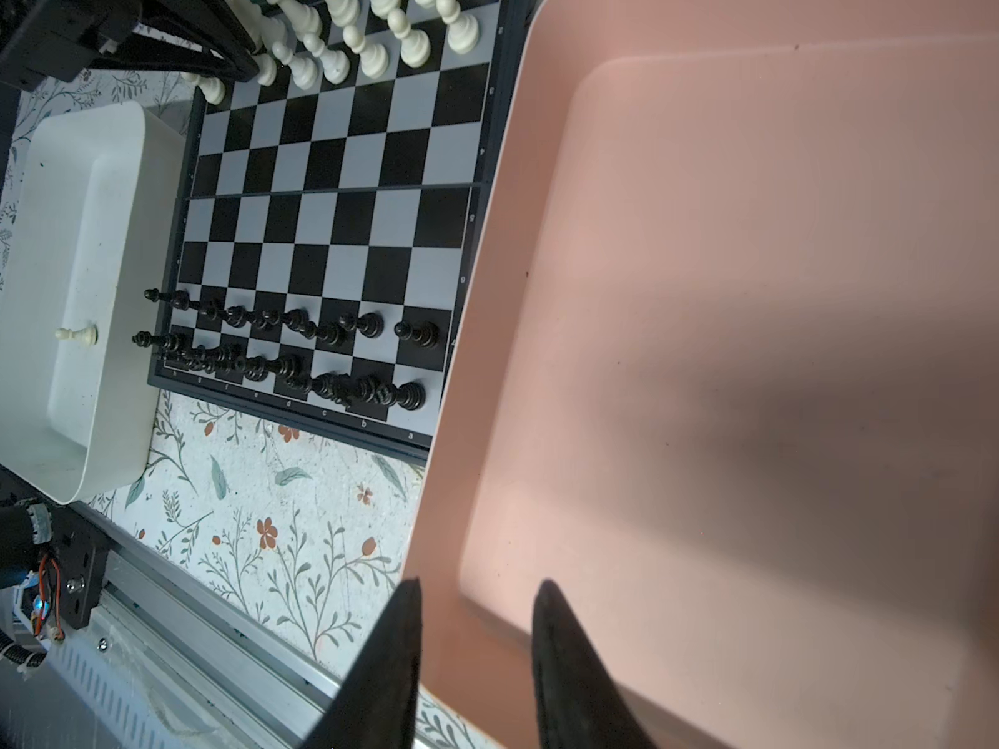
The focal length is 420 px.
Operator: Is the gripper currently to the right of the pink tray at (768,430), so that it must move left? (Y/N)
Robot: N
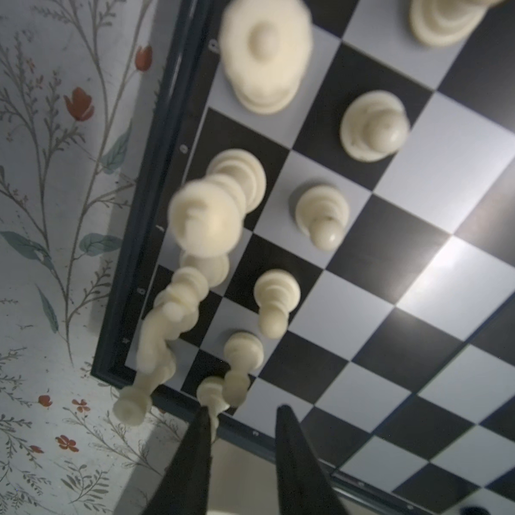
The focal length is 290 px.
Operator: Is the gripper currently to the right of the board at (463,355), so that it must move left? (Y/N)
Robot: N
